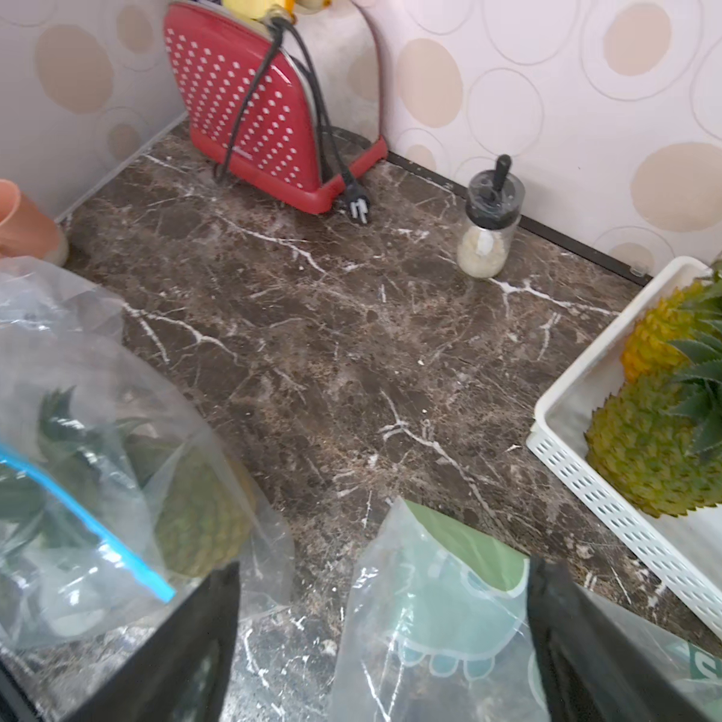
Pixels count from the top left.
Prompt: Which edge of the photo, right or left, is the pineapple at column 719, row 419 farther from?
Response: left

Prompt: Sweeping right in the camera image, does the gripper travel toward or away from the pineapple at column 719, row 419?
Response: toward

